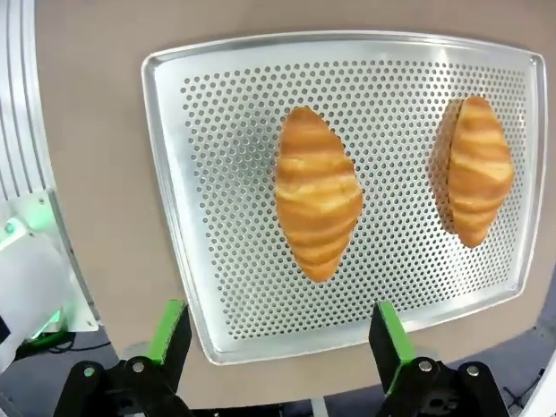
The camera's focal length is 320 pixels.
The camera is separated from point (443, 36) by 23.4 cm.
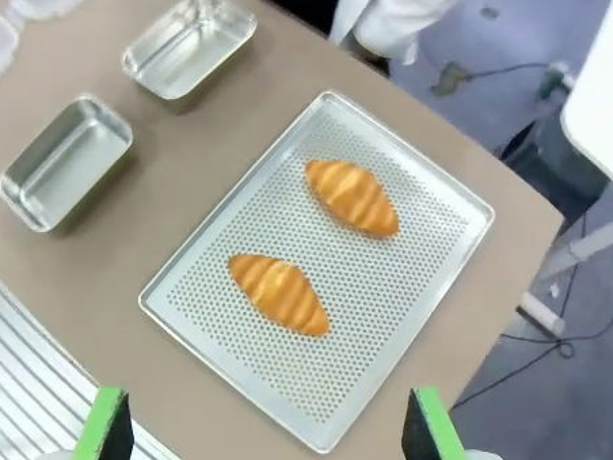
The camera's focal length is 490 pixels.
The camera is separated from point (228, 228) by 64.1 cm.
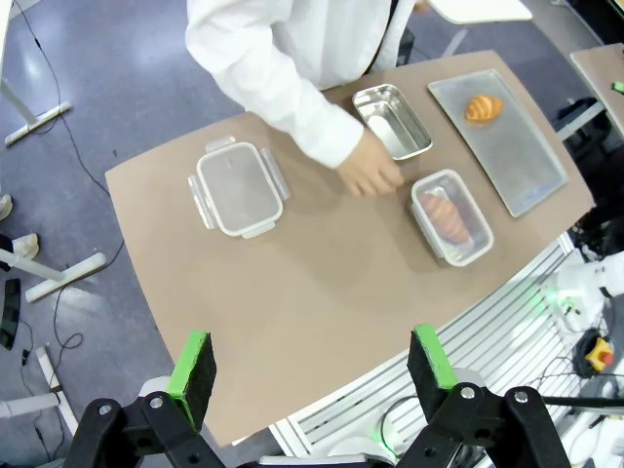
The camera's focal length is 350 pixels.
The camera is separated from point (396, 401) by 74.6 cm.
